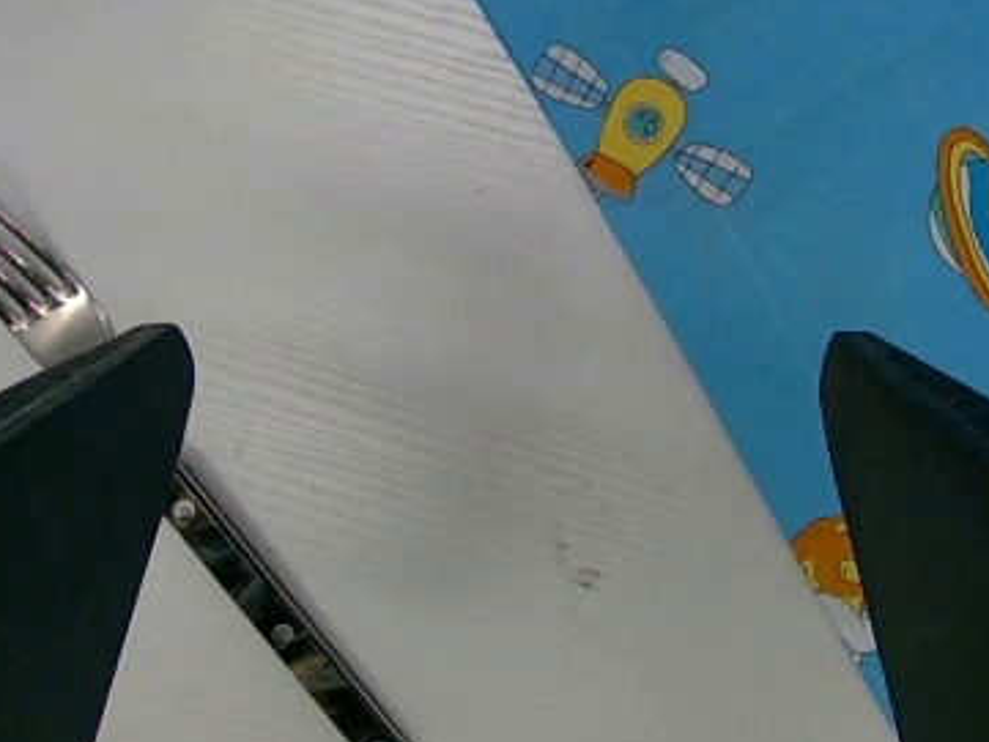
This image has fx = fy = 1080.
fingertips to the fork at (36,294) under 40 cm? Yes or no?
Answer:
yes
